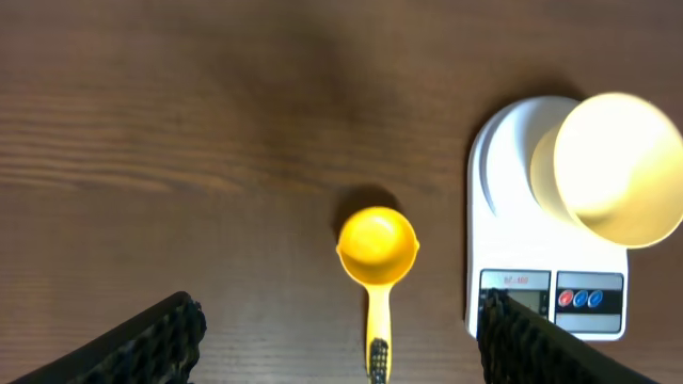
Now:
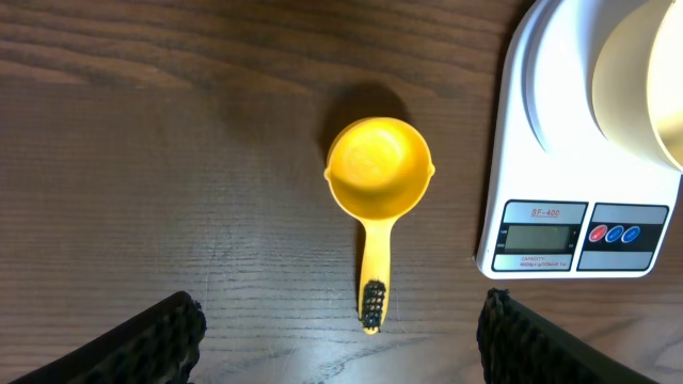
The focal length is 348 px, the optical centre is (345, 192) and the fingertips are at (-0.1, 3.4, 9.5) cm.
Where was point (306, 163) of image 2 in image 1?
[324, 244]
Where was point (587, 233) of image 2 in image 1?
[556, 297]
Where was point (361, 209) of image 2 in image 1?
[365, 277]
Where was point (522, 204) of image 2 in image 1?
[494, 272]
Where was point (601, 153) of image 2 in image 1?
[551, 229]
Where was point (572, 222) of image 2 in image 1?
[540, 288]
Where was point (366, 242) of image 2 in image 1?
[370, 304]
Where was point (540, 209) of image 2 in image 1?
[511, 277]
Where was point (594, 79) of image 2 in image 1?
[532, 173]
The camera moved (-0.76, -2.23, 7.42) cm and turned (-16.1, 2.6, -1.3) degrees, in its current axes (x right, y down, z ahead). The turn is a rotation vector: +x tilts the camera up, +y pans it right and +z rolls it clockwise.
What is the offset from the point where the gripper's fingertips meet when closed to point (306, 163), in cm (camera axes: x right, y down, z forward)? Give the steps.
Same point in image 1: (324, 244)
Lens distortion: small
With the camera's turn undone = (324, 244) rotated by (16.1, -2.6, 1.3) degrees = (308, 145)
Shift in y = 145 - 163 = -18 px
Pixels from centre = 145 - 192 = -47 px
Depth = (focal length × move down - pixels from centre × move ahead) / shift = (348 × (-2.23) - (-47) × 7.42) / (-18) = (-776.04 - (-348.74)) / (-18) = -427.3 / (-18) = 23.7 cm
Right of the camera = (x - centre x) × depth / focal length = (306 - 345) × 23.7 / 348 = -2.7 cm
Down from the camera = (y - centre y) × depth / focal length = (163 - 192) × 23.7 / 348 = -2.0 cm
From the fingertips = (right, down, depth) - fingertips = (-2.7, -2.0, 23.7) - (-0.1, 3.4, 9.5) = (-2.6, -5.4, 14.2) cm
If I closed now, would that point be between the fingertips? no
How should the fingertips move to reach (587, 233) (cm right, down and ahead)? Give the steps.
Same point in image 1: (556, 297)
Lens distortion: small
With the camera's turn undone = (556, 297) rotated by (16.1, -2.6, 1.3) degrees = (525, 199)
Shift in x = 525 - 587 = -62 px
Pixels from centre = 525 - 345 = 180 px
Depth = (focal length × move right - pixels from centre × move ahead) / shift = (348 × (-0.76) - 180 × 7.42) / (-62) = (-264.48 - 1335.6) / (-62) = -1600.08 / (-62) = 25.8 cm
Right of the camera ≈ 18.2 cm
Down from the camera ≈ 3.0 cm
From the fingertips = (right, down, depth) - fingertips = (18.2, 3.0, 25.8) - (-0.1, 3.4, 9.5) = (18.3, -0.4, 16.3) cm
If I closed now, would that point be between the fingertips? no
